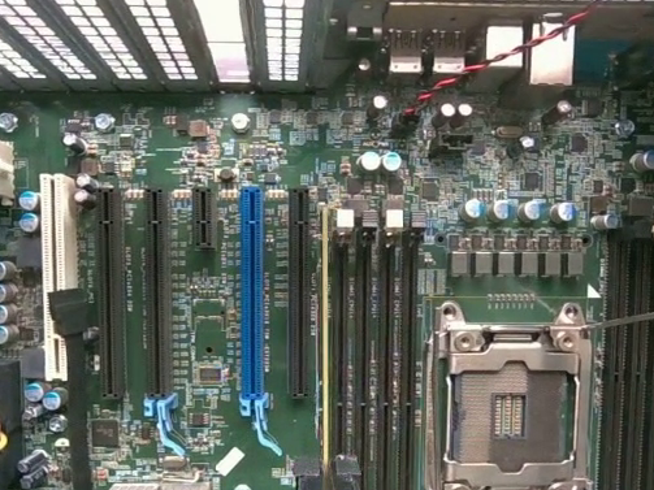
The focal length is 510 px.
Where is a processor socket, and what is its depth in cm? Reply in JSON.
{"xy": [510, 408], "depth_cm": 23.2}
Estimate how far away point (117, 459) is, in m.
0.232
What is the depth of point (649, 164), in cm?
22.2
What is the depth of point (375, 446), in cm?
23.2
